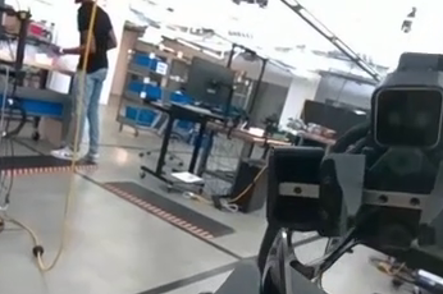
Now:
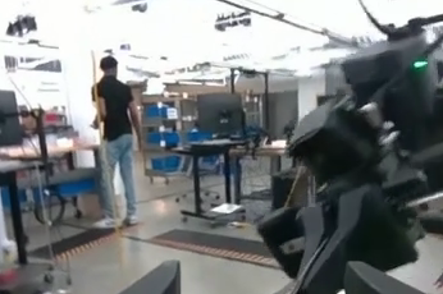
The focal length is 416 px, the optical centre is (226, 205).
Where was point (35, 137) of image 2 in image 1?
[14, 42]
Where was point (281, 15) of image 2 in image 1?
[298, 7]
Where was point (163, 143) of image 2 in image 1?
[143, 95]
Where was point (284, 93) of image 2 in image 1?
[275, 87]
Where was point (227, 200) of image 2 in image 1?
[190, 169]
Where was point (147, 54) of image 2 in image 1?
[156, 0]
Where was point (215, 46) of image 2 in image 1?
[224, 17]
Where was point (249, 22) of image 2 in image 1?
[265, 4]
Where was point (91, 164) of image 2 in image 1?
[64, 90]
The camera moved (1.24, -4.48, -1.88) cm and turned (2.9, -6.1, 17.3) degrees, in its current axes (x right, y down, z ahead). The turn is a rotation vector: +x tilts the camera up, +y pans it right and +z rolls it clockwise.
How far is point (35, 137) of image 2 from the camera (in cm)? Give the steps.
Match in image 1: (14, 42)
Lens distortion: small
Corrected for the turn = (14, 42) rotated by (-2.9, 6.1, -17.3) degrees = (36, 132)
Disparity in y = 132 - 137 = -5 px, too small to triangulate
Depth ≈ 327.4 cm
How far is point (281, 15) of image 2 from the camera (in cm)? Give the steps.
Match in image 1: (298, 7)
Lens distortion: small
Corrected for the turn = (298, 7) rotated by (-2.9, 6.1, -17.3) degrees = (282, 10)
Disparity in y = 10 - 15 = -5 px, too small to triangulate
Depth ≈ 471.6 cm
